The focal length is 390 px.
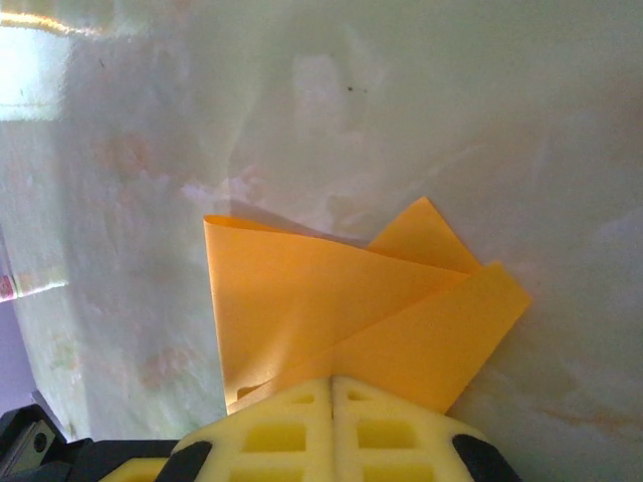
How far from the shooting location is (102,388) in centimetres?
26.5

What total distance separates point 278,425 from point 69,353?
1.057ft

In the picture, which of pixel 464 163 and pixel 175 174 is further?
pixel 175 174

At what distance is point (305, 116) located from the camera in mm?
82

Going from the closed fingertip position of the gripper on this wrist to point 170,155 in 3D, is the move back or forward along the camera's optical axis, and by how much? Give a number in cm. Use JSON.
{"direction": "forward", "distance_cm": 3.4}

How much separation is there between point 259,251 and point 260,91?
0.125 feet

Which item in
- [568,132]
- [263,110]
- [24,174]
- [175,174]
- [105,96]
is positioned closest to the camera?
[568,132]

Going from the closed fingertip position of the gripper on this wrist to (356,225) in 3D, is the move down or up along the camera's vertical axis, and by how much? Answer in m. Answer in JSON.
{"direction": "up", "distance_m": 0.040}

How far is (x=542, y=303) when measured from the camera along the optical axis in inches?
2.30

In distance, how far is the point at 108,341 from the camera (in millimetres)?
228

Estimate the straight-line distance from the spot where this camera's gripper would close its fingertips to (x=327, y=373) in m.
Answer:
0.006

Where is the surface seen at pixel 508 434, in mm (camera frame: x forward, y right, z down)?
(67, 32, 33)

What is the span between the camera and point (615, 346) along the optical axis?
53 millimetres

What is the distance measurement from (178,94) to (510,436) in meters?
0.12

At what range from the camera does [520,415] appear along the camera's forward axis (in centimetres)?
6.4

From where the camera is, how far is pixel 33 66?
0.21 metres

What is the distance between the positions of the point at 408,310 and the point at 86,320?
0.25m

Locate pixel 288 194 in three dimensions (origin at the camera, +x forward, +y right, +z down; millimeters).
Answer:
(92, -8, -11)

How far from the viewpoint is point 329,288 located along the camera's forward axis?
0.09 meters

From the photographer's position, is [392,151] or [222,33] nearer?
[392,151]

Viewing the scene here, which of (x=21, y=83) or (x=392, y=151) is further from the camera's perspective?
(x=21, y=83)

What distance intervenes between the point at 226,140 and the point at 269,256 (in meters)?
0.03

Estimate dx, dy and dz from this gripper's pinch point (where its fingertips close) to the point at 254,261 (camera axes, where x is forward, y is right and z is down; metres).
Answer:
(0.008, -0.020, -0.031)

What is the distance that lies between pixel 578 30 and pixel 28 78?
0.895 ft

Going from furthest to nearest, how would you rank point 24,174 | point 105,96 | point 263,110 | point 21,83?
point 24,174 → point 21,83 → point 105,96 → point 263,110

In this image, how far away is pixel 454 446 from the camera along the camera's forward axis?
6.0 cm

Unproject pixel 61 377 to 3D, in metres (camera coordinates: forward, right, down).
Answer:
(0.370, -0.251, 0.129)
